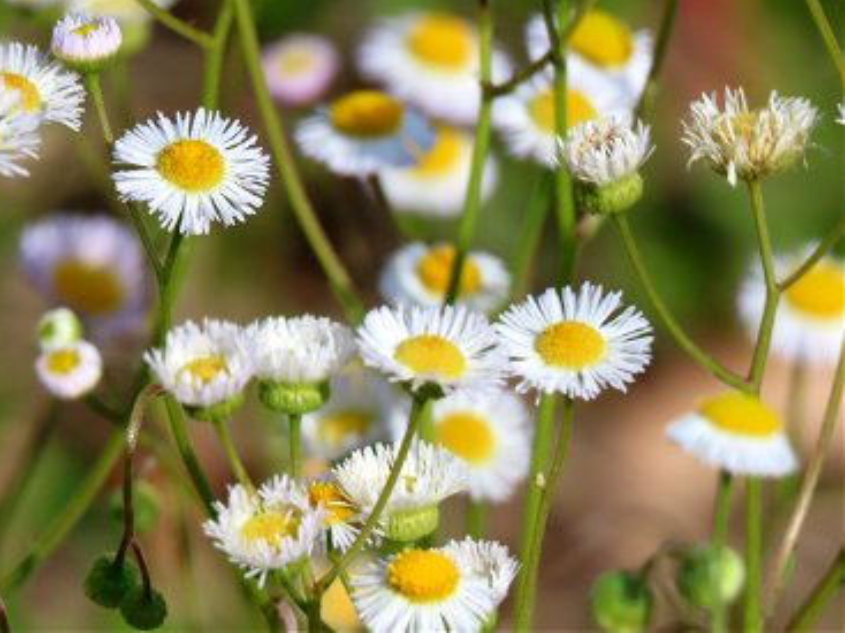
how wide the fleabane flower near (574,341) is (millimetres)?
Approximately 15 millimetres.

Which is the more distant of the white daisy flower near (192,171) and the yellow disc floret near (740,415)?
The yellow disc floret.

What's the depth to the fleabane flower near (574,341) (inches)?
Approximately 11.2 inches.

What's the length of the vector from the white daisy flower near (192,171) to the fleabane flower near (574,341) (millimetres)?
Approximately 41 millimetres.

